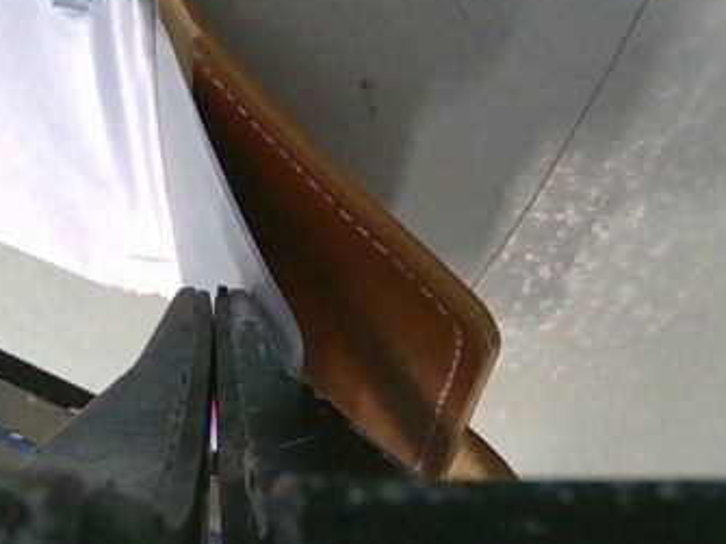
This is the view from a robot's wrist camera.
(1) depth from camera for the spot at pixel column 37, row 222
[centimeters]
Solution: ~20.6 cm.
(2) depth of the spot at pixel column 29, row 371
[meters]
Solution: ~0.308 m.
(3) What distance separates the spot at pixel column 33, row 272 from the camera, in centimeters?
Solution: ~24.2 cm.
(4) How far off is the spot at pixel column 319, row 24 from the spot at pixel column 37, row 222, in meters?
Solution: ~0.100 m.
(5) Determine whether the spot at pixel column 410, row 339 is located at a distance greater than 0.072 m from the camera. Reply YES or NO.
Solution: YES.
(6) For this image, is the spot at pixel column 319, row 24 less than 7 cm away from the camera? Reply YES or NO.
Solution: NO.
